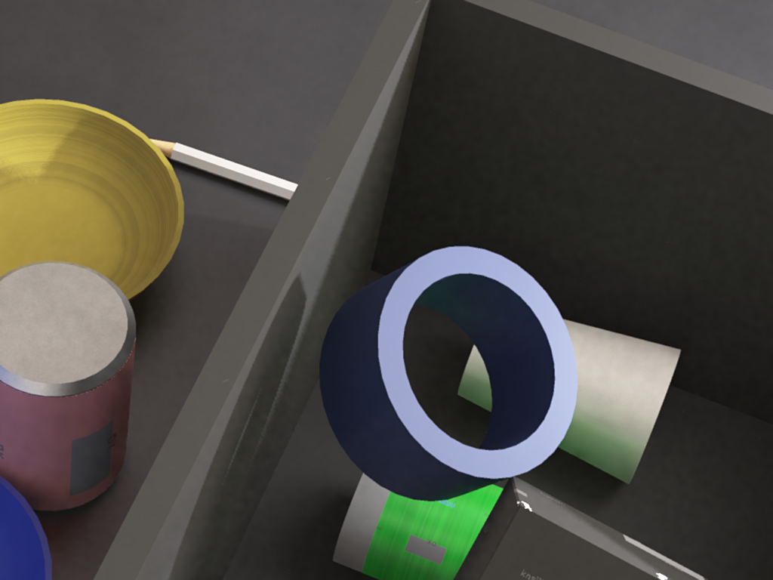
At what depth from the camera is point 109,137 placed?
47.53 inches

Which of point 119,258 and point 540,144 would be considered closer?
point 540,144

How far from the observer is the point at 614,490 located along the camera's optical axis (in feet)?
3.776

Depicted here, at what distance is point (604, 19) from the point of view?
1341 mm

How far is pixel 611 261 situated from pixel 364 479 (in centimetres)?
17.3

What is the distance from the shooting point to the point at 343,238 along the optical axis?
3.463 ft

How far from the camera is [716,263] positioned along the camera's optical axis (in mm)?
1108

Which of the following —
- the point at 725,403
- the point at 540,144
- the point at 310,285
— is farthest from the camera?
the point at 725,403

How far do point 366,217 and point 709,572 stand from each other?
24.3cm

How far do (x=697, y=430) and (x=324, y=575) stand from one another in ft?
0.705

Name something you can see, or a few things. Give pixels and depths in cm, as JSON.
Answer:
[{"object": "can", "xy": [63, 382], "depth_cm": 101.7}]

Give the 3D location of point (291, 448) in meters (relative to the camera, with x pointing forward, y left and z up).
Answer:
(1.139, 0.047, -0.079)

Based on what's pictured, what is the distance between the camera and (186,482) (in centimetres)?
87.3

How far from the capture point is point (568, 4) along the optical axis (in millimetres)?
1344

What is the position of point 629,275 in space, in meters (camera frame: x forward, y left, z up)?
(1.138, -0.120, 0.007)

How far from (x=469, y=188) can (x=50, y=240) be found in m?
0.225

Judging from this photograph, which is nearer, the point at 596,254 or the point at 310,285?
the point at 310,285

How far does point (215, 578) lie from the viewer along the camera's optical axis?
106.4 centimetres
